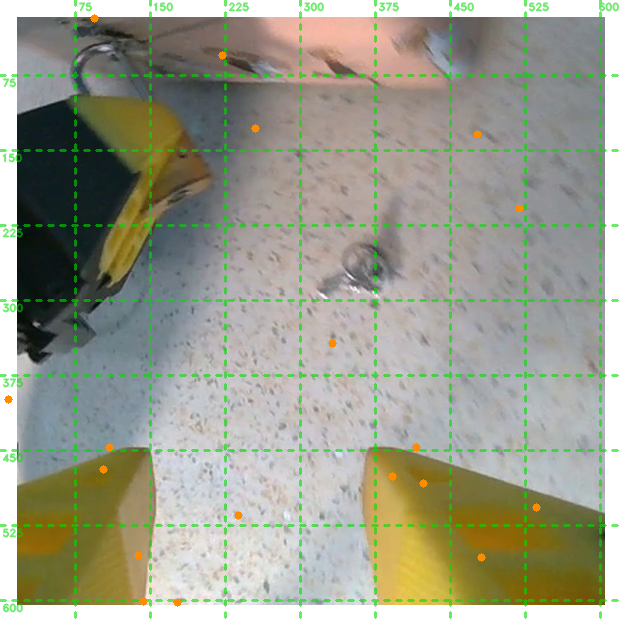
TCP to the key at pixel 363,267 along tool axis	13 cm
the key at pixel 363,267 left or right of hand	right
